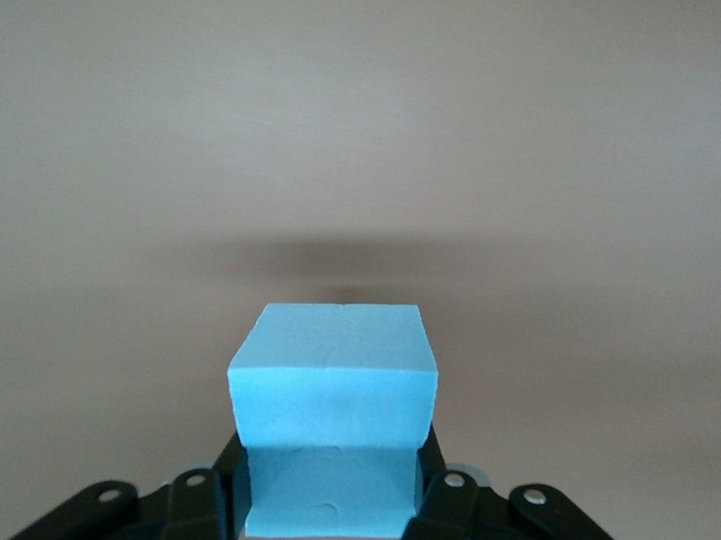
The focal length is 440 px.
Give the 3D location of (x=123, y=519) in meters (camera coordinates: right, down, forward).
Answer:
(-0.058, 0.059, 0.104)

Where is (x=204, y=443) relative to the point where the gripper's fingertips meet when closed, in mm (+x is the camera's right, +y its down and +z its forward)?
(-102, 57, 142)

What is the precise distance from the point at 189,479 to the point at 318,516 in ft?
0.174

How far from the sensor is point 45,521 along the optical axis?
97 mm

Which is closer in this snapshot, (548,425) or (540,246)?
(540,246)

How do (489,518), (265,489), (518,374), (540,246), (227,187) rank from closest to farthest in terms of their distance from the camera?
1. (489,518)
2. (265,489)
3. (227,187)
4. (540,246)
5. (518,374)

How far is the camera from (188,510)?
98mm

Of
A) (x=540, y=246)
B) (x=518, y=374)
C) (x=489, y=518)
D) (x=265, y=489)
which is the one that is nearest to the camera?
(x=489, y=518)

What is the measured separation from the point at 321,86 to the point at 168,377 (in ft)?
0.703

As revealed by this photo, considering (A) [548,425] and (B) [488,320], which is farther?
(A) [548,425]

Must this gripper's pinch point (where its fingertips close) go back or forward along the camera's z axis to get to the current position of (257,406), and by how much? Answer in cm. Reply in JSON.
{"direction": "back", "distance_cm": 2.8}

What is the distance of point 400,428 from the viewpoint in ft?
0.459

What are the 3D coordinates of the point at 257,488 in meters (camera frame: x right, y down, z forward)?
(-0.035, 0.071, 0.144)

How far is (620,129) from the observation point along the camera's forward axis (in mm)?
276

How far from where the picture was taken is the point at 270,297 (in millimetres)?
285

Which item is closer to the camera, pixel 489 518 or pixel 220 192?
pixel 489 518

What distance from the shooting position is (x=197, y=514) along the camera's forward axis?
9.5 centimetres

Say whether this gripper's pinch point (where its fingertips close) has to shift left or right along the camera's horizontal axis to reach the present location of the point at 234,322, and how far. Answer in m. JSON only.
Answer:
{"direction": "left", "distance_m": 0.075}

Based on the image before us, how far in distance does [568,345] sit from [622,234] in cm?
8.4

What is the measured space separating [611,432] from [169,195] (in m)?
0.355

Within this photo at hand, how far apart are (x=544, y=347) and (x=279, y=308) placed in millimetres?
212

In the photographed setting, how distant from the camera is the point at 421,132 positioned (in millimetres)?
270

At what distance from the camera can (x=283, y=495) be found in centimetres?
14.5

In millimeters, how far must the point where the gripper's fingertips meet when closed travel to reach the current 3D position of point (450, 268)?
158

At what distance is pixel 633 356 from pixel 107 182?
373mm

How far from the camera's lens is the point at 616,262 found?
296 mm

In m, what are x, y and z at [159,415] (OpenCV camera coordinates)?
(-0.141, 0.097, 0.300)
